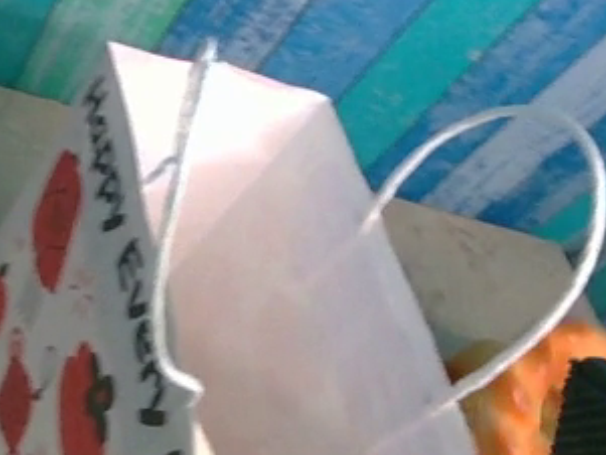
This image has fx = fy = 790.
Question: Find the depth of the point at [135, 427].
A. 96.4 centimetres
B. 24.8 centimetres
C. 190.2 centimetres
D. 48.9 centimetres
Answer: B

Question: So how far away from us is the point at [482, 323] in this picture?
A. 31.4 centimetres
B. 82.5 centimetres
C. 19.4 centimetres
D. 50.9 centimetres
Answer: B

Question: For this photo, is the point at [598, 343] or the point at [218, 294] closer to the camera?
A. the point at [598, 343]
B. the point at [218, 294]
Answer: B

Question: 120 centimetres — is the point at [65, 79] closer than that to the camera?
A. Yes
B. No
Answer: A

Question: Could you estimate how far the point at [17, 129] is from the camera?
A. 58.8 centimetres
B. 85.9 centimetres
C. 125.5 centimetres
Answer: A

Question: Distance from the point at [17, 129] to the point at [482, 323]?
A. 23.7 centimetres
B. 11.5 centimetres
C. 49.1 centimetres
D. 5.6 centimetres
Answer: C

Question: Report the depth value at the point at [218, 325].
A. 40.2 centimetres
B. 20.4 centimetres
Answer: A

